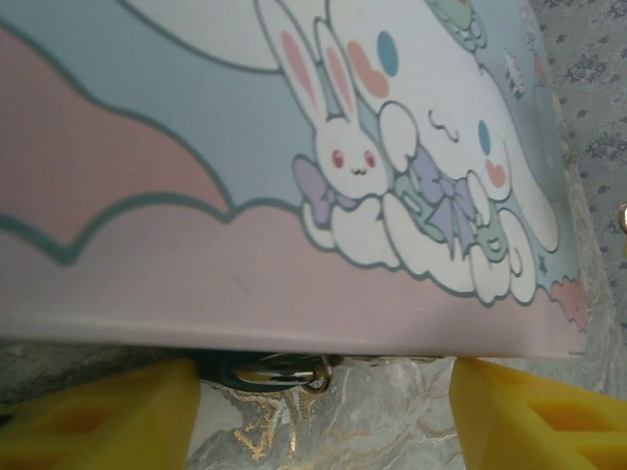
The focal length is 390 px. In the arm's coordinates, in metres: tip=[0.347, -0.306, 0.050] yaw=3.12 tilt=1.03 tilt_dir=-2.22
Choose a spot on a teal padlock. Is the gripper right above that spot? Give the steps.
Teal padlock: pixel (265, 372)
Spot straight below the gripper: (245, 376)
Error right in the picture ≈ -0.008 m, ignoring height (the point only appears right of the landing spot because of the viewpoint)
Error up in the picture ≈ 0.001 m
Picture right, in the arm's axes = (cos(yaw), sin(yaw)) = (cos(3.12), sin(3.12)) = (-1.000, 0.022)
Picture up, in the arm's axes = (-sin(yaw), cos(yaw)) = (-0.022, -1.000)
Move = error right × picture right + error up × picture up = -0.008 × (-1.000, 0.022) + 0.001 × (-0.022, -1.000) = (0.008, -0.001) m
Goal = tip + move = (0.347, -0.306) + (0.008, -0.001) = (0.355, -0.307) m
Distance to move = √(0.008² + (-0.001)²) = 0.008 m
Lined up (within 0.02 m)? 0.008 < 0.02, so yes
